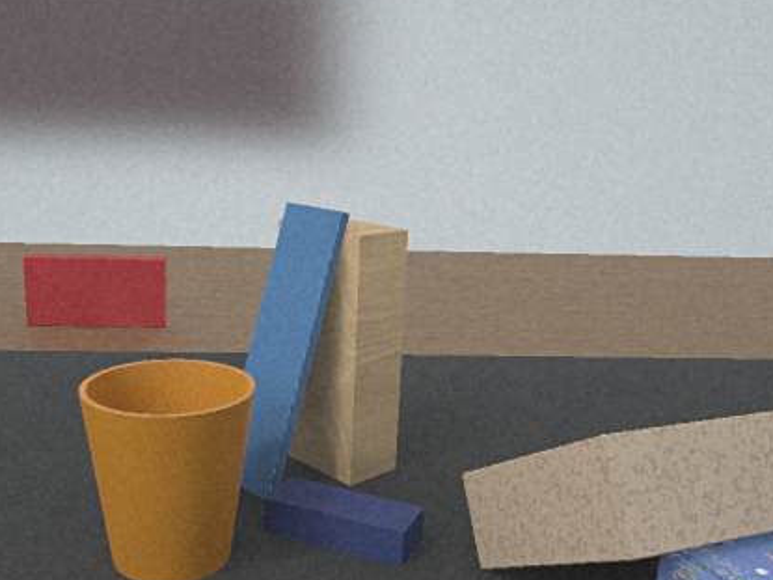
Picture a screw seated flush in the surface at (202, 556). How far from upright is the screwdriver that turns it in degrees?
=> About 82 degrees
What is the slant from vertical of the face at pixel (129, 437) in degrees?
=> About 8 degrees
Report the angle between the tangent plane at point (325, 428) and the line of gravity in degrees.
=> About 0 degrees
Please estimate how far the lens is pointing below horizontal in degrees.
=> About 13 degrees
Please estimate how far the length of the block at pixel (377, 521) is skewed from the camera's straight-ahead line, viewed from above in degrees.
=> About 69 degrees
